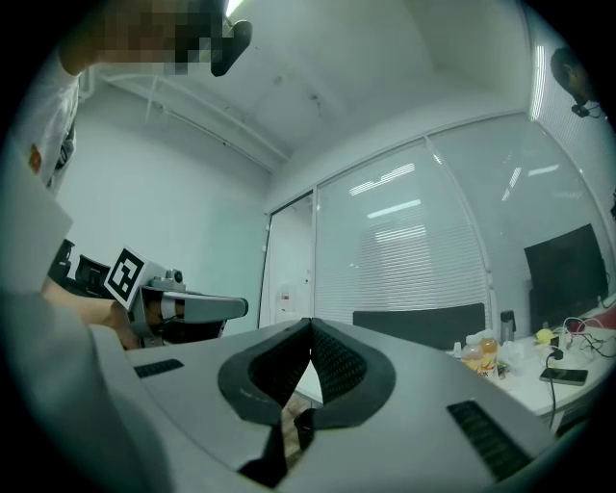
How far off is pixel (302,159) from whoever took this picture?
Answer: roughly 2.18 m
Tell me the distance from the viewpoint to pixel (260,258).
Answer: roughly 2.03 m
depth from camera for pixel (296,230)
Answer: roughly 2.13 m
Does pixel (324,180) fall at a range of less than 3.9 m from the camera? (yes/no)
Answer: yes
distance camera pixel (237,178)
Answer: roughly 2.13 m
